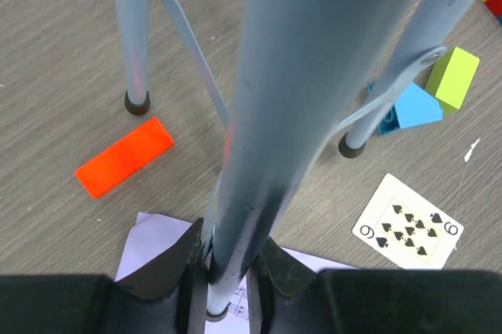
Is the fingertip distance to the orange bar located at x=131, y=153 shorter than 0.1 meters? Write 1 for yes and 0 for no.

0

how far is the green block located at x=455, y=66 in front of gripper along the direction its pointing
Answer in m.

0.174 meters.

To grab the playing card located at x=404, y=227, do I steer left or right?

Right.

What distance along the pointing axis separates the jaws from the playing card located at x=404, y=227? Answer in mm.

75 millimeters.

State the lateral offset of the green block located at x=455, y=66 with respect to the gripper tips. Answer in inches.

Right 7.7 inches.

